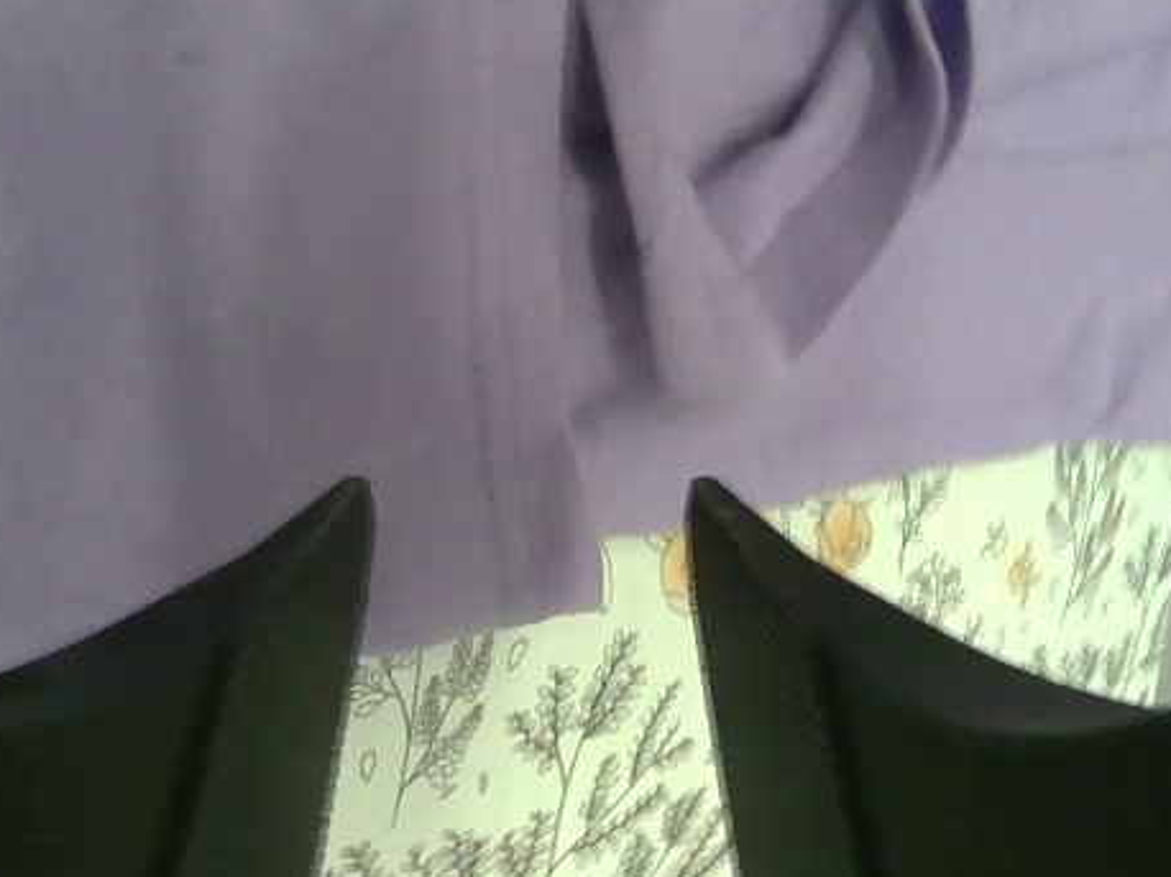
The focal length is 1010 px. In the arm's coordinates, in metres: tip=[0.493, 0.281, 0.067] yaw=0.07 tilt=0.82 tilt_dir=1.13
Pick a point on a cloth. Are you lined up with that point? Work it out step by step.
Cloth: at (520, 134)
Going straight down, the gripper lands at: (412, 430)
Offset right in the image ≈ 0.022 m
Offset up in the image ≈ 0.056 m
Image right, in the arm's axes = (cos(yaw), sin(yaw)) = (cos(0.07), sin(0.07)) = (0.998, 0.070)
Image up, in the arm's axes = (-sin(yaw), cos(yaw)) = (-0.070, 0.998)
Move = offset right × image right + offset up × image up = 0.022 × (0.998, 0.070) + 0.056 × (-0.070, 0.998) = (0.018, 0.057) m
Target = tip + move = (0.493, 0.281) + (0.018, 0.057) = (0.511, 0.338) m
Distance to move = √(0.018² + 0.057²) = 0.060 m
Lined up (within 0.02 m)? 0.060 ≥ 0.02, so no
